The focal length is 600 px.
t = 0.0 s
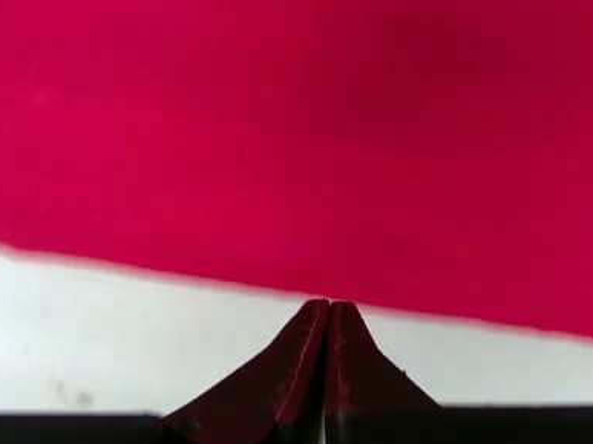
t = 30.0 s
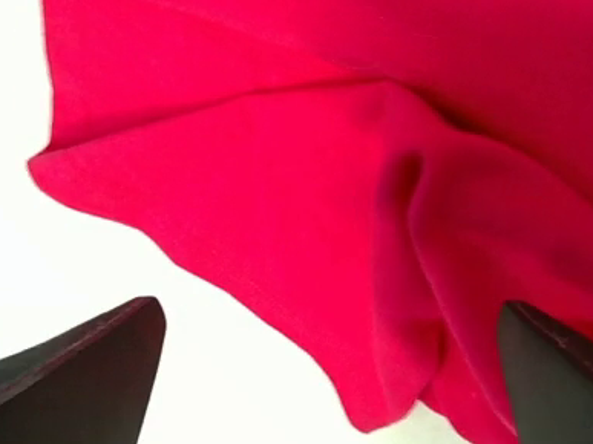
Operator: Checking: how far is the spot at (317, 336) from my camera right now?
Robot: 25.5 cm
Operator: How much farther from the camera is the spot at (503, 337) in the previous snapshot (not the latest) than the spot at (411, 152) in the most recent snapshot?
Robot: 5.2 cm
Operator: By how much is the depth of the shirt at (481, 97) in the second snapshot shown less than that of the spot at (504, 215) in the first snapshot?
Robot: 3.2 cm
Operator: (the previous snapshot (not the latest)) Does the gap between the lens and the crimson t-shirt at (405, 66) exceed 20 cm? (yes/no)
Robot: no
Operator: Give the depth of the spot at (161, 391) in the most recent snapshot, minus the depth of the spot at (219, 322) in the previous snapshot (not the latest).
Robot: 14.2 cm
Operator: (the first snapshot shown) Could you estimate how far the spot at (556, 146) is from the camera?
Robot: 18.4 cm
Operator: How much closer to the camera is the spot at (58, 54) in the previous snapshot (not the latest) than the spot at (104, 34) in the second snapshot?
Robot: 6.9 cm
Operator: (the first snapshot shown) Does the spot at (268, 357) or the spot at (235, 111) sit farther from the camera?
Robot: the spot at (235, 111)
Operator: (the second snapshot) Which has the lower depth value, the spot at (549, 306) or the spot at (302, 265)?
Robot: the spot at (549, 306)
